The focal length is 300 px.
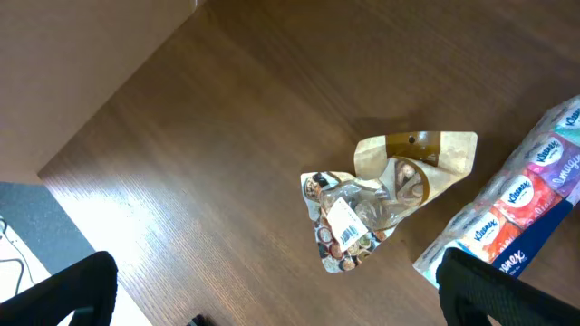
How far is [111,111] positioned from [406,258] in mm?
498

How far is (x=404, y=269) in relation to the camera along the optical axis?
37.3 cm

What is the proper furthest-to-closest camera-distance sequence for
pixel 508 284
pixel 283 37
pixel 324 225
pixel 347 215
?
pixel 283 37 → pixel 324 225 → pixel 347 215 → pixel 508 284

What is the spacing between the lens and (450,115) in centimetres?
39.9

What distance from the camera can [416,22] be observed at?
431 mm

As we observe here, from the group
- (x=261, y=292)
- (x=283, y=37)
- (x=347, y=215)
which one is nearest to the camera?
(x=347, y=215)

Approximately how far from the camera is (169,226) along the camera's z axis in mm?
428

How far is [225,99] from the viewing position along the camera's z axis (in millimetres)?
453

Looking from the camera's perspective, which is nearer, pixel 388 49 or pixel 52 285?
pixel 52 285

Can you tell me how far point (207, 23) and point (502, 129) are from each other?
46.6 cm

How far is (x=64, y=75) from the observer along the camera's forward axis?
1.325ft

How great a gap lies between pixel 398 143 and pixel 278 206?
0.180m

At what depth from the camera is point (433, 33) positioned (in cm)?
42.4

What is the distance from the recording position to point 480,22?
41.7cm

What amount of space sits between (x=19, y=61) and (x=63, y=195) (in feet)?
0.687

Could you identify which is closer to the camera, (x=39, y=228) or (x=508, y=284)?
(x=508, y=284)

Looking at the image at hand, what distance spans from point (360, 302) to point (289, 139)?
9.29 inches

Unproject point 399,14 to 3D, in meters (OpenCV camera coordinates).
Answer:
(0.163, -0.223, 0.437)

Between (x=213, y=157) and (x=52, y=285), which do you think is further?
(x=213, y=157)

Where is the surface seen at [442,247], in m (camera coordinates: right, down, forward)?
(0.173, 0.096, 0.332)

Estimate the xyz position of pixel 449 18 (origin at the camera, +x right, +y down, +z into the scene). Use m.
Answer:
(0.232, -0.212, 0.425)

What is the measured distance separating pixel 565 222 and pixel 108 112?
2.184 ft

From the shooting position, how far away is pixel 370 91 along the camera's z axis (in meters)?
0.422
